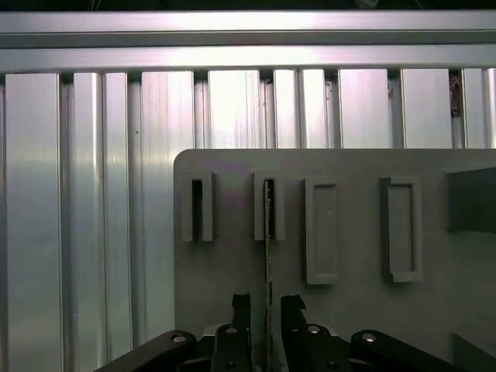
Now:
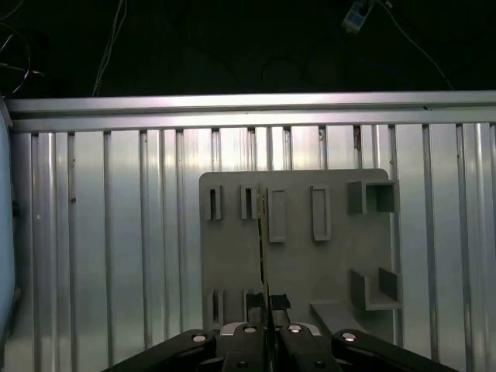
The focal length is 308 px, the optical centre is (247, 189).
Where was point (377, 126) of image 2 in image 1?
[491, 71]
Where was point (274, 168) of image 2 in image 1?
[308, 145]
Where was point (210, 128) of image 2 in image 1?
[191, 71]
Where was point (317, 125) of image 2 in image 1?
[385, 69]
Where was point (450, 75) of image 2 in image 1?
hidden
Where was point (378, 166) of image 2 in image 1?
[492, 143]
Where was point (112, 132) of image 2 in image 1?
[8, 76]
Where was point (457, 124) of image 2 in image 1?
out of view
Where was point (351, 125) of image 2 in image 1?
[445, 68]
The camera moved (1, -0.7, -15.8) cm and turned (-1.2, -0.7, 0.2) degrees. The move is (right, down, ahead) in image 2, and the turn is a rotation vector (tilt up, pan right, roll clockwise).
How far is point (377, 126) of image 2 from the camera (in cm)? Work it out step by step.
In image 1: (491, 71)
Lens distortion: small
Without the rotation = (491, 71) rotated by (1.2, 0.7, -0.2) degrees = (499, 61)
Shift in x = 499 - 377 = 122 px
Pixels from centre = 499 - 247 = 252 px
Depth = (focal length × move right - pixels from centre × move ahead) / shift = (308 × 1 - 252 × (-15.8)) / 122 = (308 - (-3981.6)) / 122 = 4289.6 / 122 = 35.2 cm
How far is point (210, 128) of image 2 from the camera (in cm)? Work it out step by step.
In image 1: (191, 71)
Lens distortion: small
Without the rotation = (191, 71) rotated by (1.2, 0.7, -0.2) degrees = (194, 64)
Shift in y = 64 - 128 = -64 px
Pixels from centre = 64 - 189 = -125 px
Depth = (focal length × move down - pixels from centre × move ahead) / shift = (308 × (-0.7) - (-125) × (-15.8)) / (-64) = (-215.6 - 1975) / (-64) = -2190.6 / (-64) = 34.2 cm
